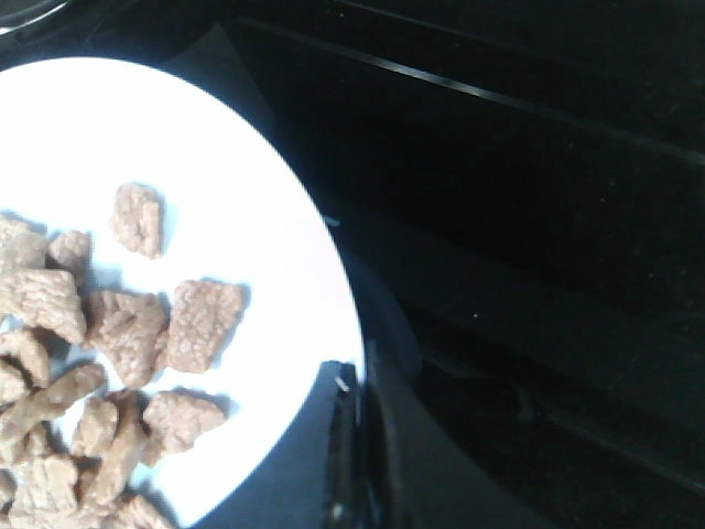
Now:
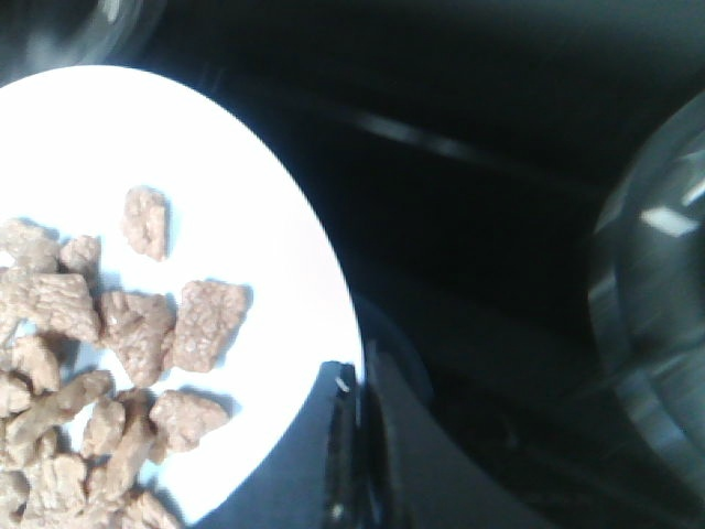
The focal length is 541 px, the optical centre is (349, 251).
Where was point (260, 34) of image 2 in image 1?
out of view
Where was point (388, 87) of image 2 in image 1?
out of view
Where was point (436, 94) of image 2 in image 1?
out of view
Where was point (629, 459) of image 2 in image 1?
out of view
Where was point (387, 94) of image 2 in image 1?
out of view
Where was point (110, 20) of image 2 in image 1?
out of view
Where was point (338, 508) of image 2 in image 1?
on the gripper
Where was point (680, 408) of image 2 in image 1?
out of view
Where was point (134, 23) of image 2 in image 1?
out of view
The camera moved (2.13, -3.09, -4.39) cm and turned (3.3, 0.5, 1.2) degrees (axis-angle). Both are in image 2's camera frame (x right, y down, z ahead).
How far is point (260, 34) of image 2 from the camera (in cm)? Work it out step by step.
In image 1: out of view, so can't triangulate
Depth by eye ~ 29.0 cm
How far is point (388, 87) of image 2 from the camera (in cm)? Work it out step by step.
In image 1: out of view, so can't triangulate
Depth by eye ~ 26.5 cm
